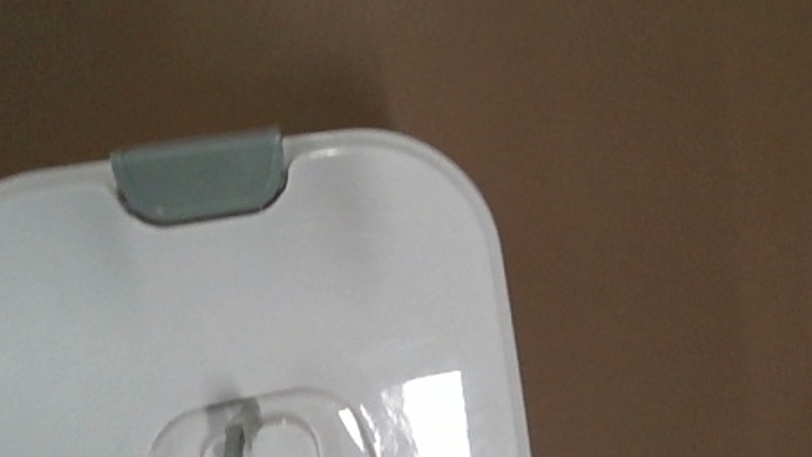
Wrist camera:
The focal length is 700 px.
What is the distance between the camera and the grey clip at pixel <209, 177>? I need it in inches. The grey clip at pixel <209, 177> sits about 10.6 inches away.
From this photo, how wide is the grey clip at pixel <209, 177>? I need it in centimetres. Something like 3.1 centimetres.
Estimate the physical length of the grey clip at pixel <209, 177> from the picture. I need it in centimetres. Best guess, 6.2 centimetres.
